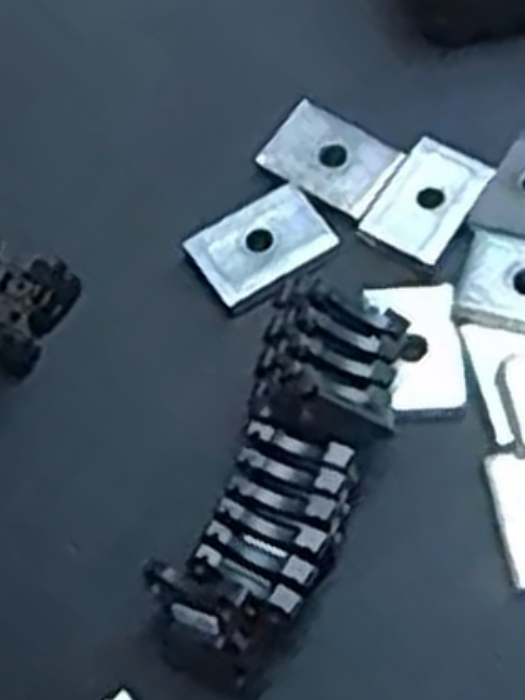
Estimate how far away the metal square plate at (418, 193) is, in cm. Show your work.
Edge pixels: (459, 151), (395, 250)
Actual span ~ 2.6 cm
Span in the image = sqrt((459 - 395)**2 + (250 - 151)**2) = 118 px
Focal length ~ 1330 px
Distance from the camera = focal length * actual span / span in the image = 1330 * 2.6 / 118 = 29.3 cm
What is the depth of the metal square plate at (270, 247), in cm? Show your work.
Edge pixels: (204, 279), (316, 209)
Actual span ~ 2.8 cm
Span in the image = sqrt((316 - 204)**2 + (279 - 209)**2) = 132 px
Distance from the camera = focal length * actual span / span in the image = 1330 * 2.8 / 132 = 28.2 cm
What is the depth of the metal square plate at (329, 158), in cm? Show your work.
Edge pixels: (277, 129), (382, 188)
Actual span ~ 2.7 cm
Span in the image = sqrt((382 - 277)**2 + (188 - 129)**2) = 120 px
Distance from the camera = focal length * actual span / span in the image = 1330 * 2.7 / 120 = 29.9 cm
